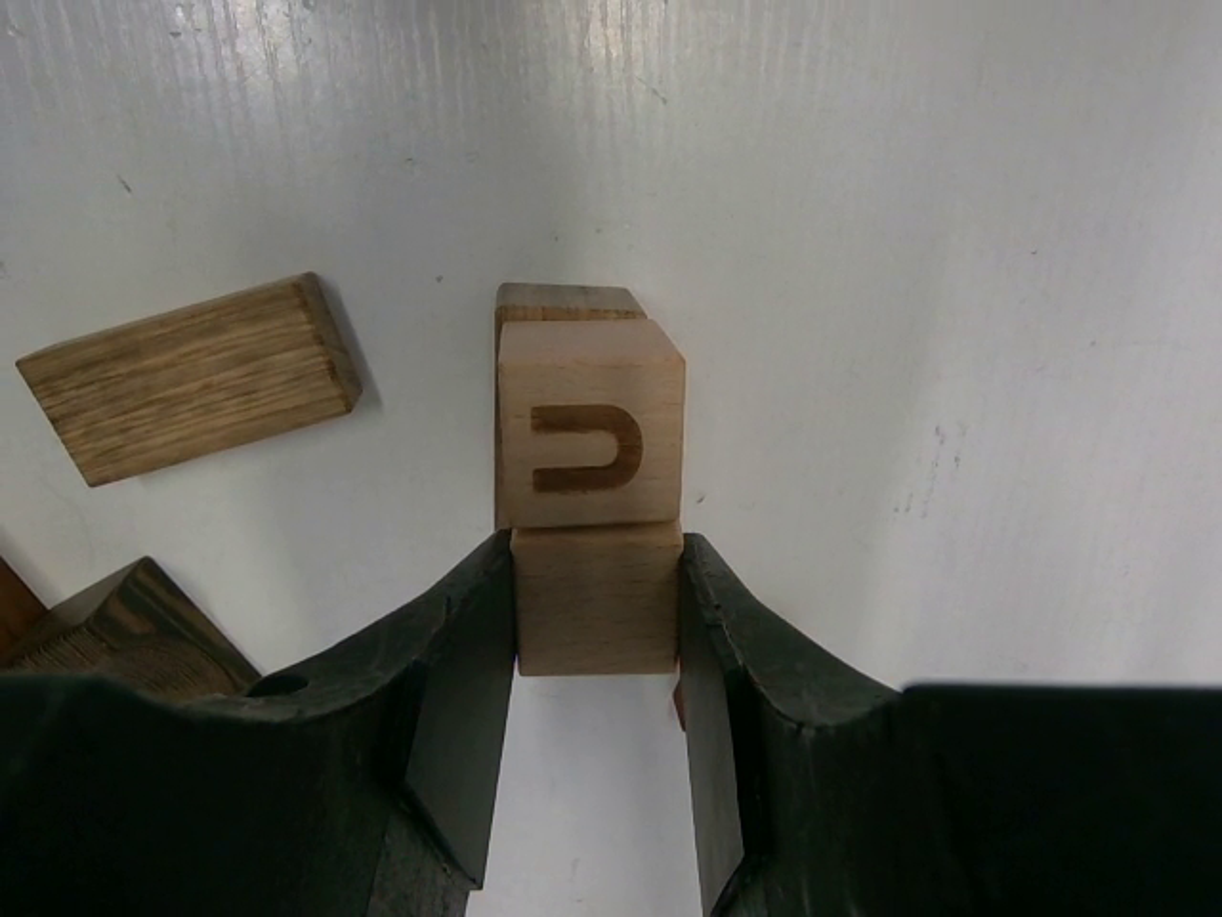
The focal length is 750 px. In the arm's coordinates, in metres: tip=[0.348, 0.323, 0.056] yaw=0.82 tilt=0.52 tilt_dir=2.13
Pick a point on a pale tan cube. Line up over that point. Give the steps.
Pale tan cube: pixel (596, 608)
Going straight down, the gripper lands at: (599, 547)
Error right in the picture ≈ -0.003 m
Error up in the picture ≈ -0.001 m
Picture right, in the arm's axes = (cos(yaw), sin(yaw)) = (cos(0.82), sin(0.82)) = (0.682, 0.731)
Picture up, in the arm's axes = (-sin(yaw), cos(yaw)) = (-0.731, 0.682)
Move = error right × picture right + error up × picture up = -0.003 × (0.682, 0.731) + (-0.001) × (-0.731, 0.682) = (-0.001, -0.003) m
New position = tip + move = (0.348, 0.323) + (-0.001, -0.003) = (0.347, 0.320) m
Distance to move = √((-0.001)² + (-0.003)²) = 0.003 m
Already lined up (within 0.02 m)? 0.003 < 0.02, so yes
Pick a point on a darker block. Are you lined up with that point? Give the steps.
Darker block: pixel (568, 304)
Going straight down, the gripper lands at: (599, 547)
Error right in the picture ≈ -0.003 m
Error up in the picture ≈ 0.045 m
Picture right, in the arm's axes = (cos(yaw), sin(yaw)) = (cos(0.82), sin(0.82)) = (0.682, 0.731)
Picture up, in the arm's axes = (-sin(yaw), cos(yaw)) = (-0.731, 0.682)
Move = error right × picture right + error up × picture up = -0.003 × (0.682, 0.731) + 0.045 × (-0.731, 0.682) = (-0.035, 0.028) m
New position = tip + move = (0.348, 0.323) + (-0.035, 0.028) = (0.313, 0.351) m
Distance to move = √((-0.035)² + 0.028²) = 0.045 m
Lined up (within 0.02 m)? 0.045 ≥ 0.02, so no
